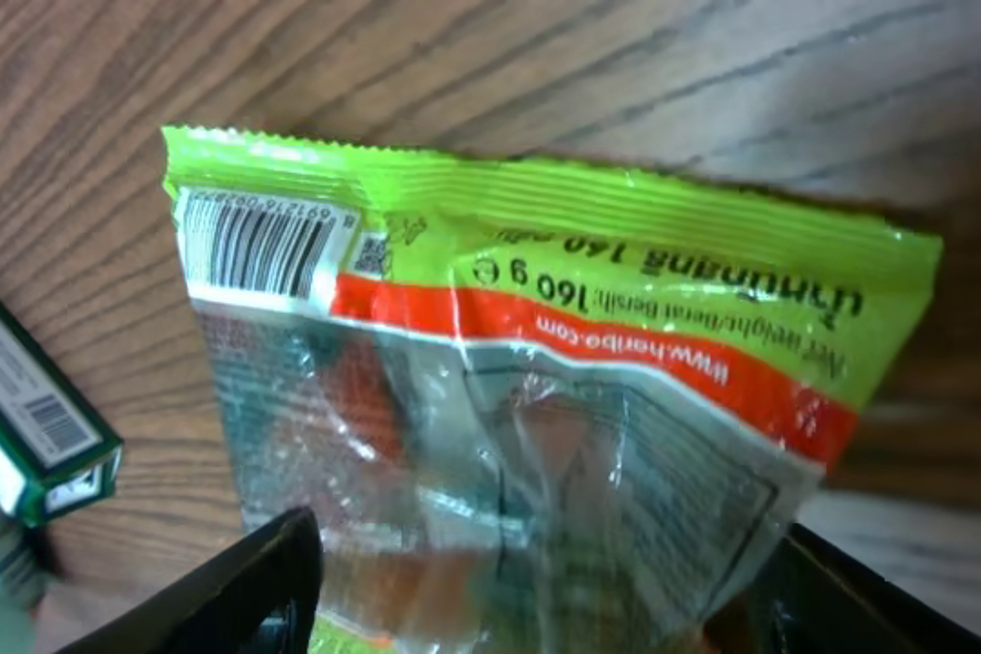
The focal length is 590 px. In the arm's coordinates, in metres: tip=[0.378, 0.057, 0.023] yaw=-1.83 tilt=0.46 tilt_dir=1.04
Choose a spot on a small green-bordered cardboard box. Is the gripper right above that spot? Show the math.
Small green-bordered cardboard box: at (40, 444)
Spot straight below the gripper: (597, 451)
Error right in the picture ≈ -0.198 m
Error up in the picture ≈ -0.040 m
Picture right, in the arm's axes = (cos(yaw), sin(yaw)) = (cos(-1.83), sin(-1.83)) = (-0.256, -0.967)
Picture up, in the arm's axes = (-sin(yaw), cos(yaw)) = (0.967, -0.256)
Move = error right × picture right + error up × picture up = -0.198 × (-0.256, -0.967) + (-0.040) × (0.967, -0.256) = (0.012, 0.202) m
Goal = tip + move = (0.378, 0.057) + (0.012, 0.202) = (0.390, 0.259) m
Length of the move = √(0.012² + 0.202²) = 0.202 m
Lined up (within 0.02 m)? 0.202 ≥ 0.02, so no
